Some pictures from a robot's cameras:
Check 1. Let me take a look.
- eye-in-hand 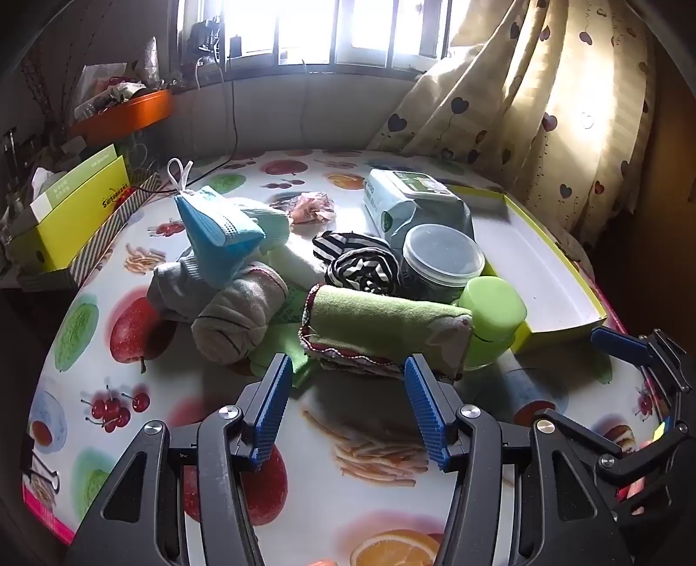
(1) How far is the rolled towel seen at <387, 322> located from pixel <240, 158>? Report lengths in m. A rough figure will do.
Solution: Approximately 0.55 m
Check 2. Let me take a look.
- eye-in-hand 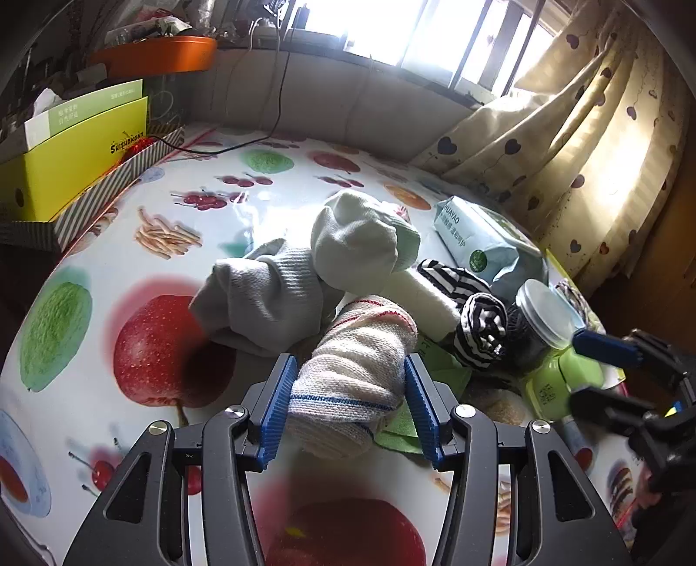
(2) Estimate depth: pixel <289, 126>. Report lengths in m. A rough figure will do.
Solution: Approximately 0.52 m
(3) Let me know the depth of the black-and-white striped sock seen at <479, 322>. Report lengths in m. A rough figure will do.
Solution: Approximately 0.17 m
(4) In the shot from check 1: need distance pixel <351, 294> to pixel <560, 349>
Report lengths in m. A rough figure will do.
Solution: Approximately 0.23 m
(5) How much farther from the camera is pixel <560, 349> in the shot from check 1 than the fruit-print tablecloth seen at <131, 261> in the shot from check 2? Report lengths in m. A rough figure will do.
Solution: 0.05 m
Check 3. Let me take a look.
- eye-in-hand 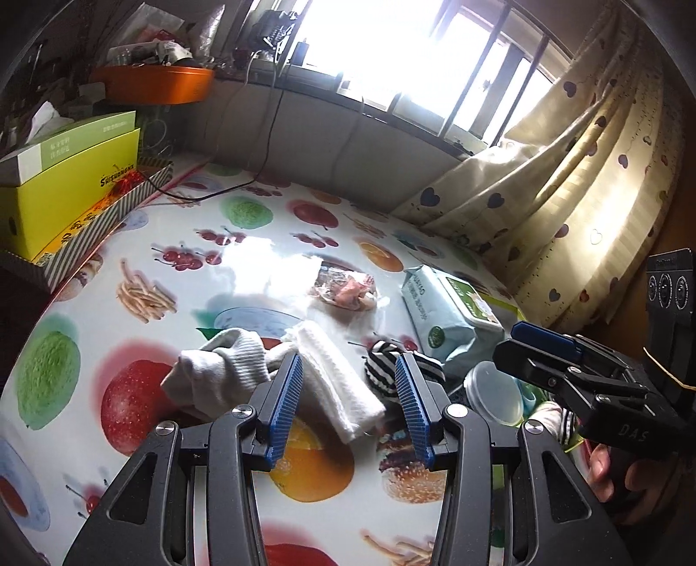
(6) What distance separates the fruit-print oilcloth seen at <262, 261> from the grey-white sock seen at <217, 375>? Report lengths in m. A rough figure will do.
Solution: Approximately 0.19 m
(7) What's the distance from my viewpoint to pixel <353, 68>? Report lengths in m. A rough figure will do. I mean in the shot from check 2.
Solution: Approximately 0.44 m
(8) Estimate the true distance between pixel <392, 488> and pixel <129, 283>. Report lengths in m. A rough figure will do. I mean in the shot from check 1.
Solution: Approximately 0.33 m
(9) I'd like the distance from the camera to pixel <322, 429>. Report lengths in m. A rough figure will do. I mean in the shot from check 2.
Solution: Approximately 0.09 m
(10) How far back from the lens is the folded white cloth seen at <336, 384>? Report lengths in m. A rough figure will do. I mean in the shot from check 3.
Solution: Approximately 0.20 m
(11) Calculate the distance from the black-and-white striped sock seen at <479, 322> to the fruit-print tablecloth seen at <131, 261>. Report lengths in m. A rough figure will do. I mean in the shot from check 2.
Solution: Approximately 0.27 m
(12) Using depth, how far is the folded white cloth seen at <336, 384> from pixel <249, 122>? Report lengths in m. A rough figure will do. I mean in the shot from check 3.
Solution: Approximately 0.58 m
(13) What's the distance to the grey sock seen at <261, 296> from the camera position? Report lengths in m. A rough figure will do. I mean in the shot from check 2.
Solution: Approximately 0.13 m
